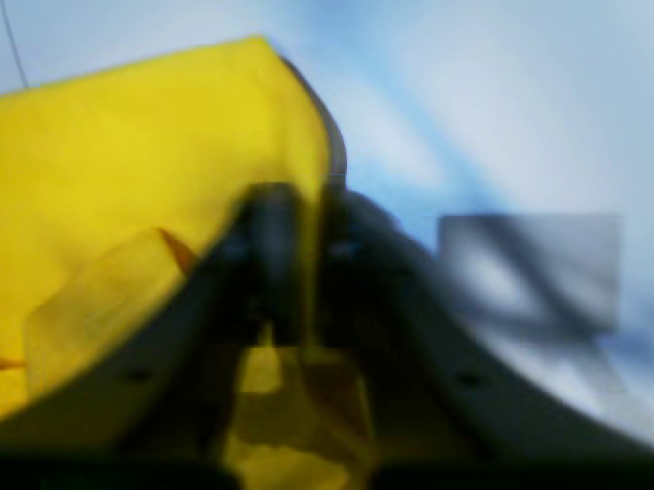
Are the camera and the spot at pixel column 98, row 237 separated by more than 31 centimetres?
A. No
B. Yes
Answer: A
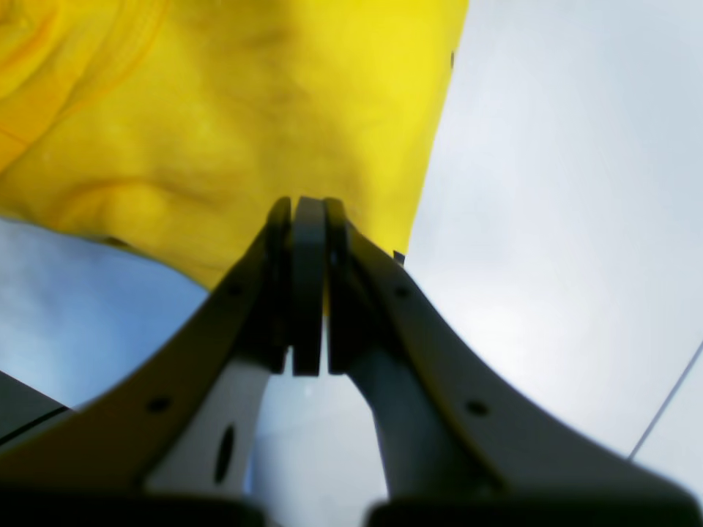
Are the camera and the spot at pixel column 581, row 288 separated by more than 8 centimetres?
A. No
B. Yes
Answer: B
